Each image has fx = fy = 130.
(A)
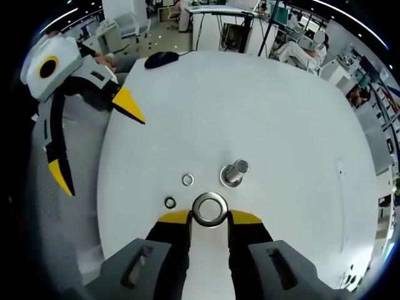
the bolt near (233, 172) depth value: 159 millimetres
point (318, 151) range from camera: 236 millimetres
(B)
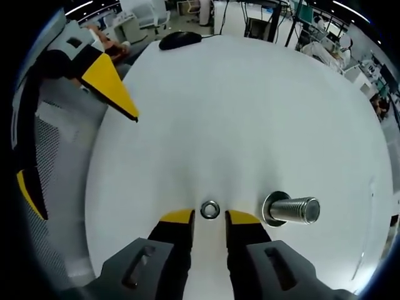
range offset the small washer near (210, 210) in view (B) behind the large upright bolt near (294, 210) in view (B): 52 millimetres
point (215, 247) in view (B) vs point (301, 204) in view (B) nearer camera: Point (301, 204) in view (B)
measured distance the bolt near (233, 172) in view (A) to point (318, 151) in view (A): 259 millimetres
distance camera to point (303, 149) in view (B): 141 millimetres
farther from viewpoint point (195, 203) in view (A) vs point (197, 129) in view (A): Point (197, 129) in view (A)
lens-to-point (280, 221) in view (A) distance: 178 millimetres
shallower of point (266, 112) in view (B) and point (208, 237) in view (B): Point (208, 237) in view (B)
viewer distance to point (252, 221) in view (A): 79 millimetres
